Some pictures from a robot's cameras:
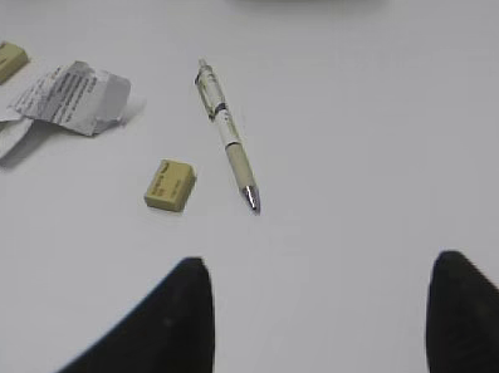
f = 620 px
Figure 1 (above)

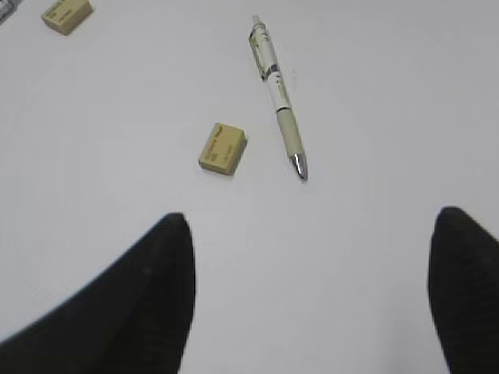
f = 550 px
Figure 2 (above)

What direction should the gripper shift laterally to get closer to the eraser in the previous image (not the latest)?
left
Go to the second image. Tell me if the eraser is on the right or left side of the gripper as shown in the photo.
left
